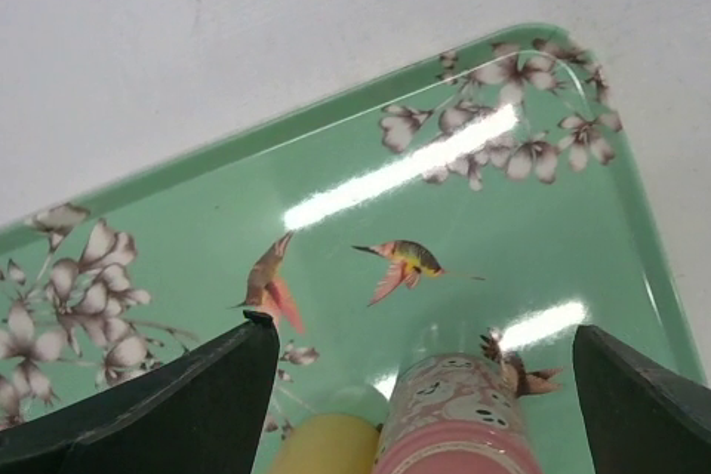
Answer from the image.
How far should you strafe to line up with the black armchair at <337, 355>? not in view
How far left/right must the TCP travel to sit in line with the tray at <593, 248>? right by 9.7 centimetres
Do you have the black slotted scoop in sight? nope
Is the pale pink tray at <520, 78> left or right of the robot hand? no pale pink tray in this image
